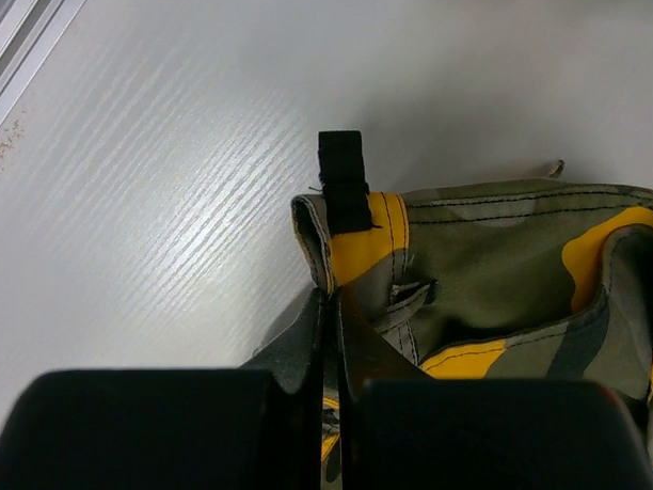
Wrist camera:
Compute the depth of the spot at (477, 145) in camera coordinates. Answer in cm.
About 21.8 centimetres
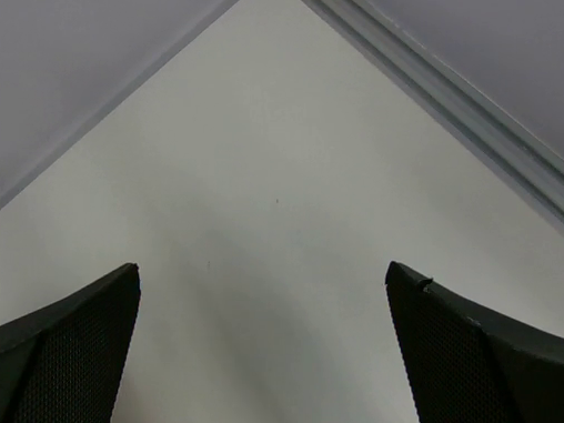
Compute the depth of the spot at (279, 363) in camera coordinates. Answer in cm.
About 42.8 centimetres
